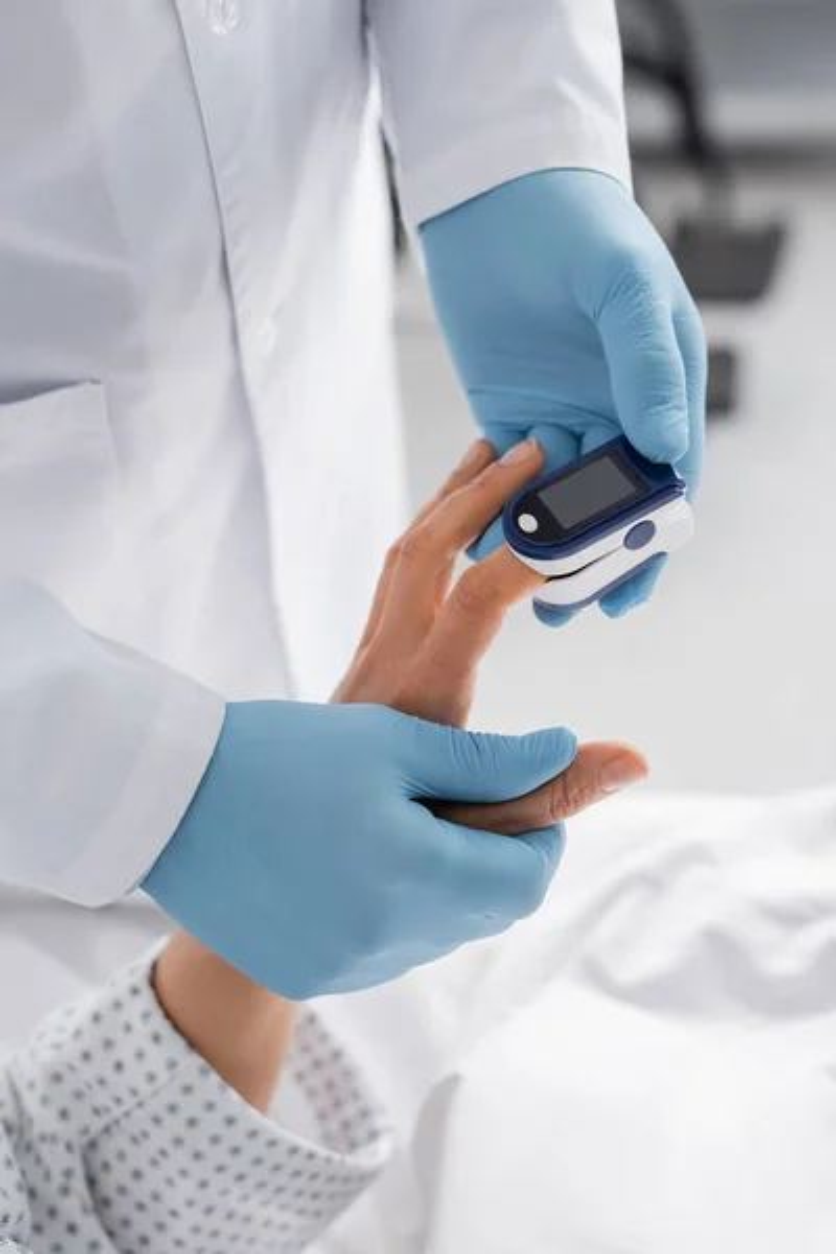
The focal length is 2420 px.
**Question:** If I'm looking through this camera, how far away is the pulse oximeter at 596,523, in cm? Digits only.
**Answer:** 77.2

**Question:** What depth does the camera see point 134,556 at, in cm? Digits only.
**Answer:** 86.8

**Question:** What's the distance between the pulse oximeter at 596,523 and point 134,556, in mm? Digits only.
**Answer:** 185

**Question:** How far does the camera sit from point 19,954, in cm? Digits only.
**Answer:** 87.3

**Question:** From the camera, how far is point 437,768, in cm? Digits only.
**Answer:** 74.5

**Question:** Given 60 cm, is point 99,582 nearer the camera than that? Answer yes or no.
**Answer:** No.

